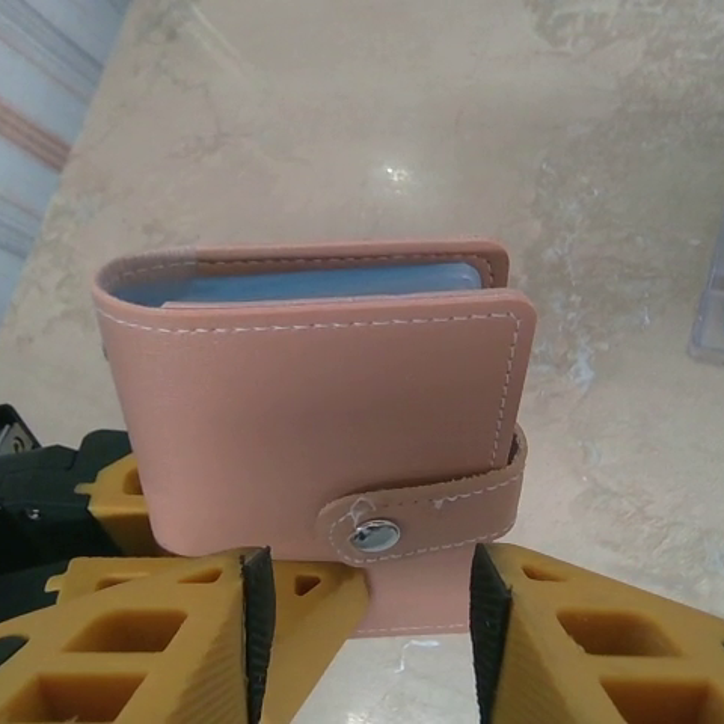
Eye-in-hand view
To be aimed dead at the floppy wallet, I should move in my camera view up.
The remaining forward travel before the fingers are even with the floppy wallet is 2 cm.
